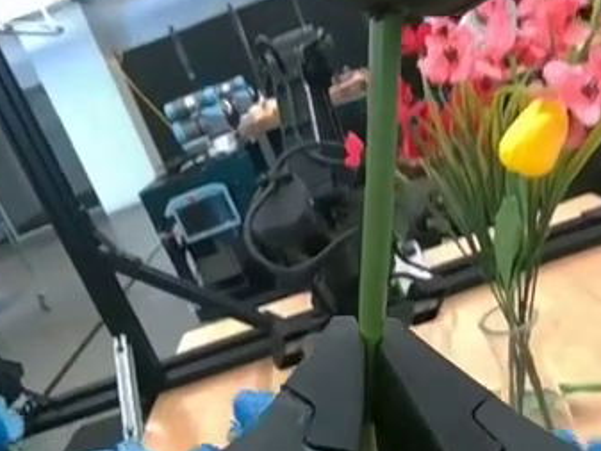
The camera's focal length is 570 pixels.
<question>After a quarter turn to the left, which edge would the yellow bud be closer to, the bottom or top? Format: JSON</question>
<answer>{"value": "top"}</answer>
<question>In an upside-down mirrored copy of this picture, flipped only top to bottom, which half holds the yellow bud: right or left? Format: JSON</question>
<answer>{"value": "right"}</answer>
